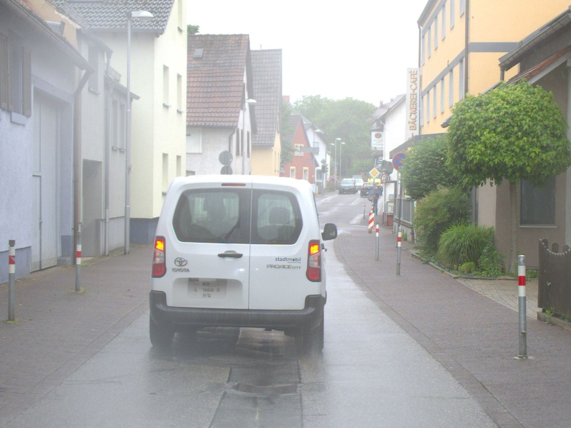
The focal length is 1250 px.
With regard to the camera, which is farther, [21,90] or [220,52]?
[220,52]

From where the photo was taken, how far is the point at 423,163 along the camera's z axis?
37122 millimetres

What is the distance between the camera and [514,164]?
80.6ft

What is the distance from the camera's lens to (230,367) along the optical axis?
466 inches

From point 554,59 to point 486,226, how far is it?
209 inches

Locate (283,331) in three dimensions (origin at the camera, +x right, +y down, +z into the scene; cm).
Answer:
(-2, 111, 1189)

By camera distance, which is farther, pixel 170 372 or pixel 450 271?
pixel 450 271

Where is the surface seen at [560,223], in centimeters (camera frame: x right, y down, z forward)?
(601, 21, 2753)

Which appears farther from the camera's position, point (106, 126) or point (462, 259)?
point (106, 126)

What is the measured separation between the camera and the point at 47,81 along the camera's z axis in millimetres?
23288

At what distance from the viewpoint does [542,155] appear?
24.4m

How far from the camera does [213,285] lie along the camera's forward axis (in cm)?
1200

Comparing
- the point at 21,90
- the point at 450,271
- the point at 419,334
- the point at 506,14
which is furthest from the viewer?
the point at 506,14

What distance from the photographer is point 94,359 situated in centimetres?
1188

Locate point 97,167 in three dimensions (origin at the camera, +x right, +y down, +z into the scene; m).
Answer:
(-4.70, -1.16, 31.33)

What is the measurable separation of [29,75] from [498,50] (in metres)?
19.8

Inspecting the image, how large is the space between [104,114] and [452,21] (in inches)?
871

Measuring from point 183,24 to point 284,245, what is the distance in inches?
1191

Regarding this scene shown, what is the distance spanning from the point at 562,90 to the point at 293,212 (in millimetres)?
16557

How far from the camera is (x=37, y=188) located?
22370 millimetres

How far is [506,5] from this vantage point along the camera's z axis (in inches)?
1498

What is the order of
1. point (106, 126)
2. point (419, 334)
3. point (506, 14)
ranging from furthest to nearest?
point (506, 14) → point (106, 126) → point (419, 334)

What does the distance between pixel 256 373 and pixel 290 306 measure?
70 cm
